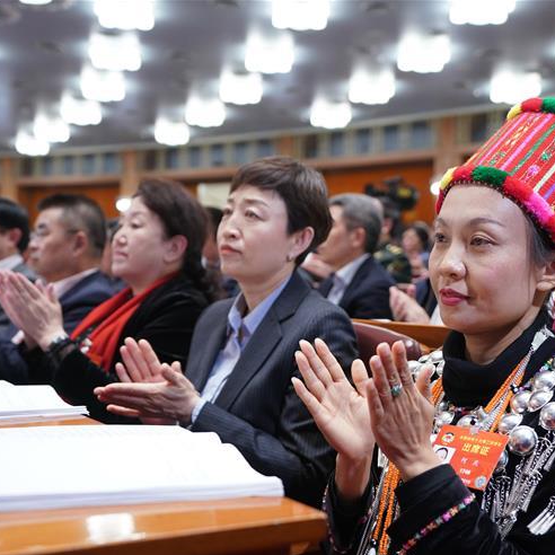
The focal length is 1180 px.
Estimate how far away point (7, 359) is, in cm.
243.9
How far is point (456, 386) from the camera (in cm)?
147.1
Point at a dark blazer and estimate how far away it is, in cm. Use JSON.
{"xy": [271, 389], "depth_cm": 184.0}
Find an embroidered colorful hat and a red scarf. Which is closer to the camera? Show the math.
Embroidered colorful hat: pixel (553, 186), depth: about 143.1 cm
Red scarf: pixel (112, 323), depth: about 248.7 cm
Depths: 143.1 < 248.7
Closer: embroidered colorful hat
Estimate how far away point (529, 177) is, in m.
1.42
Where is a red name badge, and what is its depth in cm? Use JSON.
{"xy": [469, 452], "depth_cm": 138.8}
